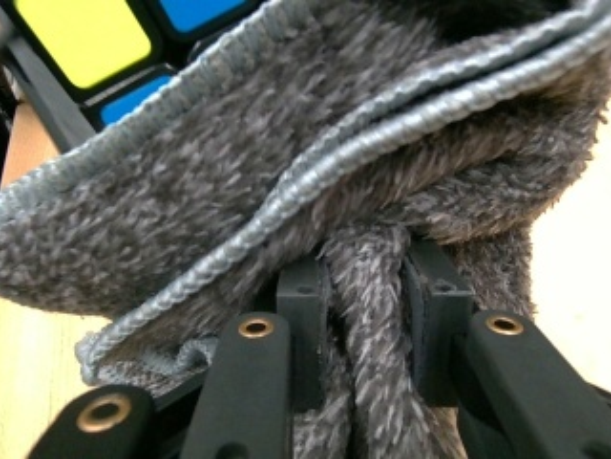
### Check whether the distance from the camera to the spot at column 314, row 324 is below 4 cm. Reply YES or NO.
NO

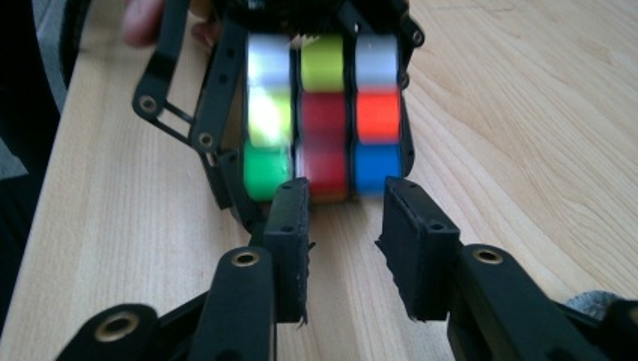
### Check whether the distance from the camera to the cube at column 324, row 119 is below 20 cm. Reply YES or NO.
YES

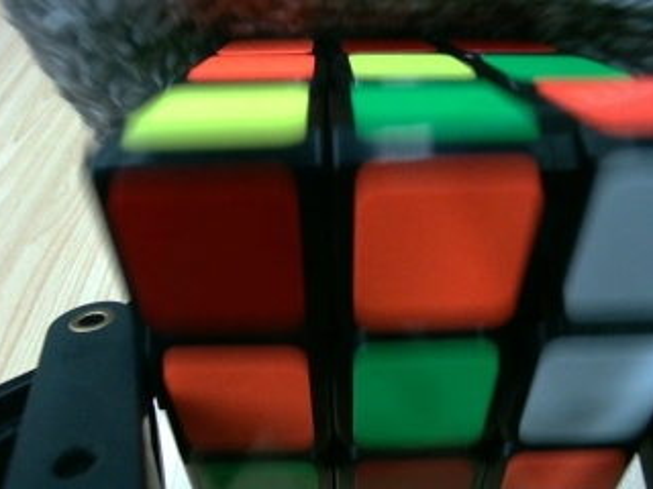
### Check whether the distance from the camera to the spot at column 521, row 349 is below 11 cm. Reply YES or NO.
YES

